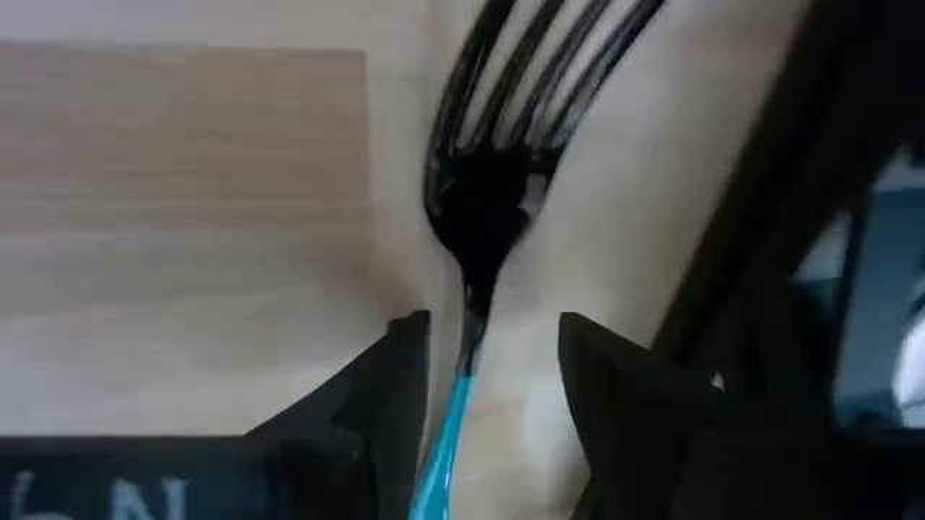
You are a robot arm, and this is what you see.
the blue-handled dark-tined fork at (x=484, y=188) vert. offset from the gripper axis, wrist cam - up by 0.04 m
